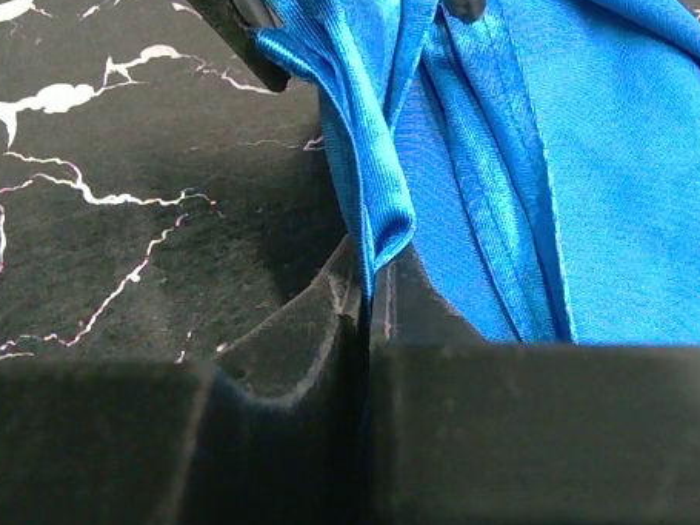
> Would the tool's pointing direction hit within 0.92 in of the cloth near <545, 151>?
No.
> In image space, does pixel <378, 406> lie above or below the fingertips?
Below.
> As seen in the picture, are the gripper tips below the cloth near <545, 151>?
Yes.
